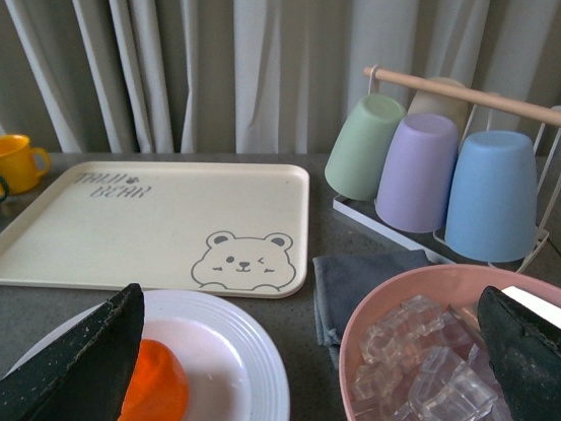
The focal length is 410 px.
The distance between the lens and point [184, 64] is 61.6 centimetres.
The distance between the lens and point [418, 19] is 53.6 centimetres.
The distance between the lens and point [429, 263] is 42.7 centimetres.
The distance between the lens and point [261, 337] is 32.7 centimetres.
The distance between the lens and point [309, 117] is 65.2 centimetres.
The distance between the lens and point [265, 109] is 62.9 centimetres.
